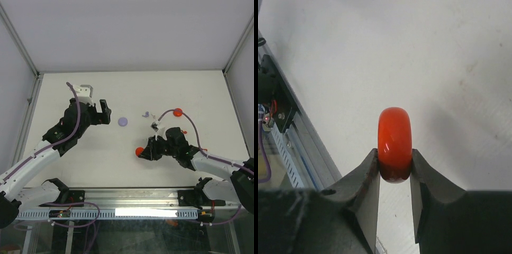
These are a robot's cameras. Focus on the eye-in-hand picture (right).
Input: How far off is the metal rail seen at x=287, y=133 from the spot at pixel x=344, y=192, in mm?
Output: 365 millimeters
Input: Estimate depth: the metal rail seen at x=287, y=133. (in mm)
Output: 398 millimeters
Input: For this image, determine the depth of the spot at pixel x=391, y=24. (in mm)
Output: 230 millimeters
Input: From where this photo was taken, how far away is the spot at pixel x=344, y=192, in mm?
Output: 74 millimeters
Input: Depth of the spot at pixel x=344, y=114 from the viewer, in mm?
Output: 281 millimeters
